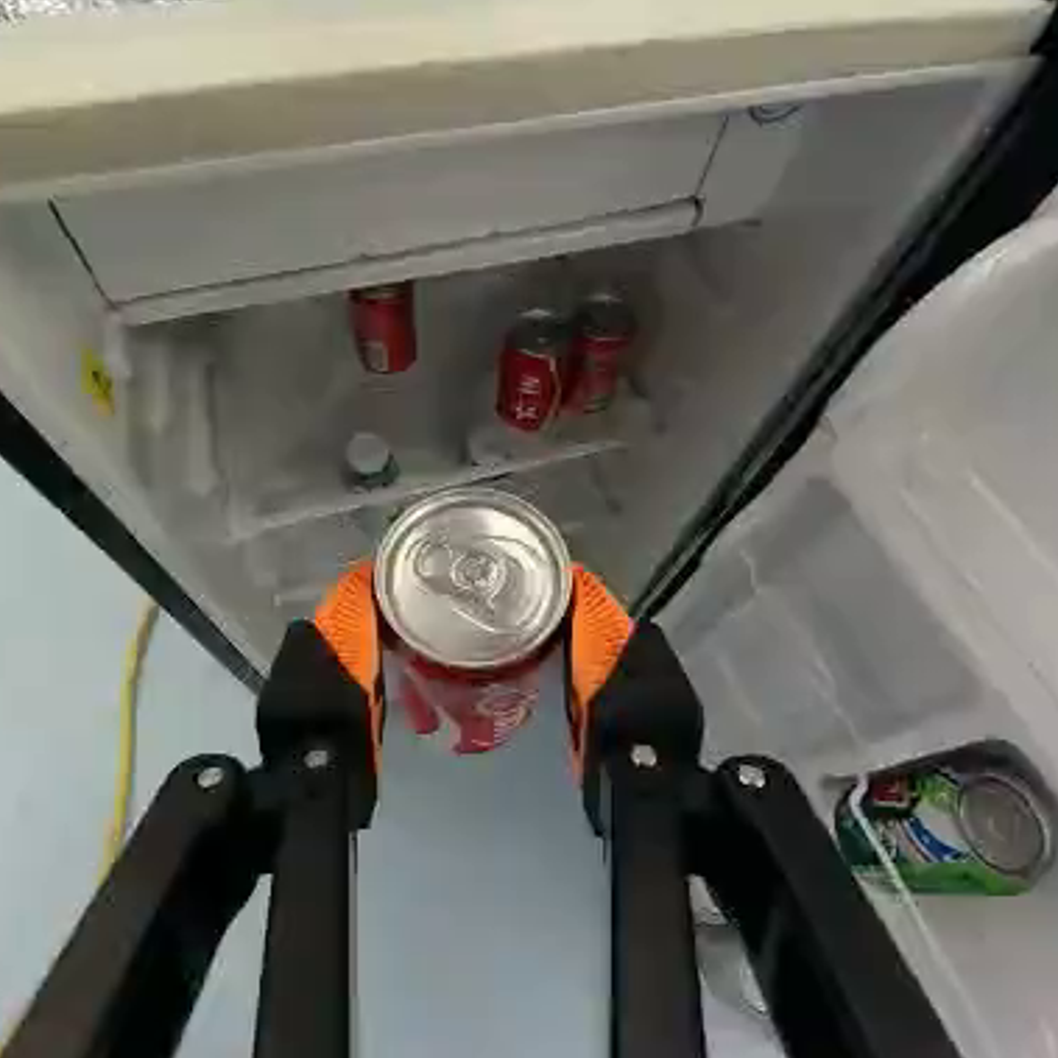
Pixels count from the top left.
Q1. Was the camera aimed too far right to have the green can located at <961, 824> centred?
A1. No

Q2. If this photo were printed on thin paper and held up to a light, would the red soda can located at <534, 361> look to the left or right of the green can located at <961, 824> when seen from the front?
A2. Left

Q3. To group a napkin with the fridge located at <961, 462>, which side of the photo, left or right, should it be placed on?
A3. Right

Q4. Turning the picture 90 degrees clockwise into portrait, which half would hold the fridge located at <961, 462>, the top or bottom?
A4. Bottom

